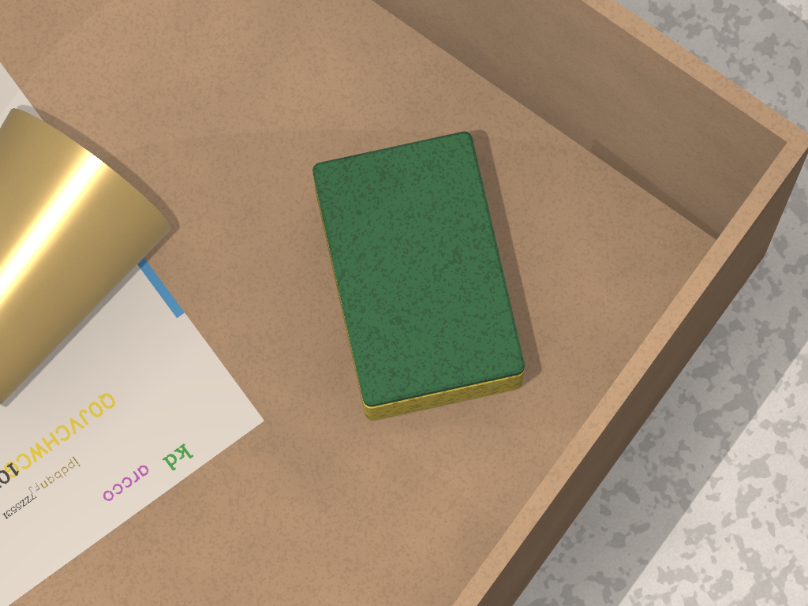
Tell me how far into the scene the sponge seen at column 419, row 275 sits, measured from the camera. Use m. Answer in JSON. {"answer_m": 1.21}
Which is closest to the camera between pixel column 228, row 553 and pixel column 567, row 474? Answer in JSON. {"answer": "pixel column 567, row 474"}
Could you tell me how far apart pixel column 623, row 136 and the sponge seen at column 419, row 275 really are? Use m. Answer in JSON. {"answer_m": 0.08}
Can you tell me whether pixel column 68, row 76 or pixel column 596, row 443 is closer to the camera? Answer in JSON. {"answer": "pixel column 596, row 443"}
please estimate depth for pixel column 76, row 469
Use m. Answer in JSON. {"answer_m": 1.24}
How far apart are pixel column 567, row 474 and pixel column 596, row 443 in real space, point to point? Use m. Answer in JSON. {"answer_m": 0.02}
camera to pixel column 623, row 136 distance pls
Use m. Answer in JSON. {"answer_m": 1.21}
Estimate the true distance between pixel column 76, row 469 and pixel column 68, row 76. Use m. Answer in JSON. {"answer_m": 0.14}
